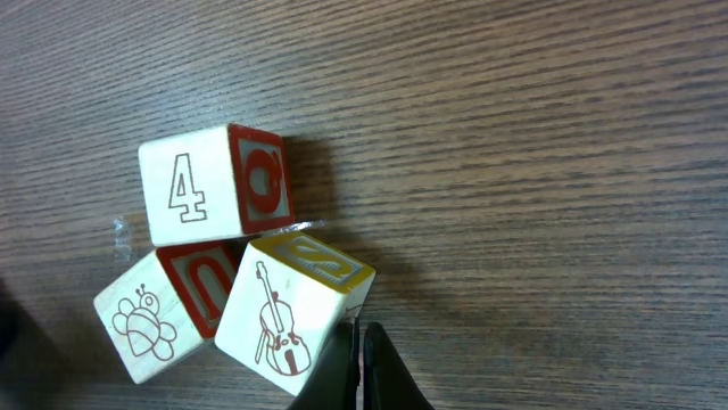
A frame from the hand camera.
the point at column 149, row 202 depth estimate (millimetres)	101
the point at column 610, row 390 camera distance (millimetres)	98
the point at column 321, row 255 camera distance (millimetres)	105
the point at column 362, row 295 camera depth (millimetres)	106
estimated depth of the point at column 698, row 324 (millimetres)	91
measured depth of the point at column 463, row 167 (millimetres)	106
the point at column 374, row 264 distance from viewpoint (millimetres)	115
